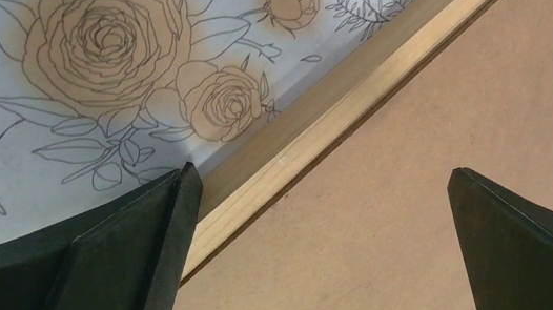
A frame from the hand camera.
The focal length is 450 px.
**The brown backing sheet located at (335, 285): nearer than 0.04 m to the end effector's fingertips? (Y/N)**
N

